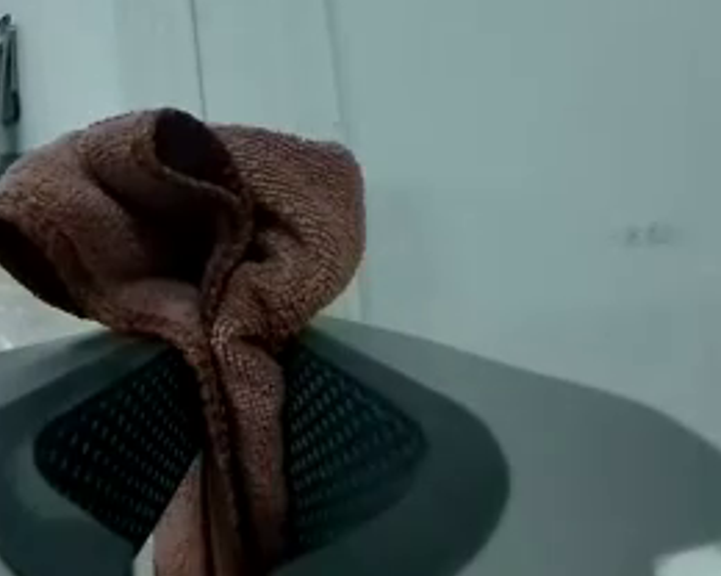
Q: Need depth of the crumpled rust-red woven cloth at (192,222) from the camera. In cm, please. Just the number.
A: 7.0
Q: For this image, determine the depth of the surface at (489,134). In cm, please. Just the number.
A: 10.7
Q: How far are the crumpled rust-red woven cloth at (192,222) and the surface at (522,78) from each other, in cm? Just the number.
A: 8.7
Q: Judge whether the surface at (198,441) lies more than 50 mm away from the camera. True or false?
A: true
